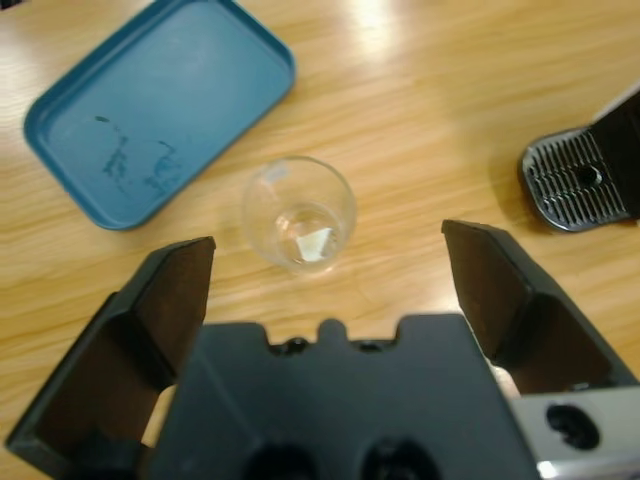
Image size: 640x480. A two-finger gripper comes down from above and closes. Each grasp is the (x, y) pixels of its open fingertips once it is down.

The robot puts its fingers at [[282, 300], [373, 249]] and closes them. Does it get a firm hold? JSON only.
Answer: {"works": false, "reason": "misses"}

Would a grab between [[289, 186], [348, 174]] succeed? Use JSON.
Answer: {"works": false, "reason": "finger_hits_object"}

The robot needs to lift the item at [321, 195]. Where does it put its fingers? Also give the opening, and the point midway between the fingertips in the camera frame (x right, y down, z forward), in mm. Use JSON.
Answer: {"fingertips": [[246, 251], [348, 180]], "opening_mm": 90, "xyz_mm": [-20, -32, 213]}

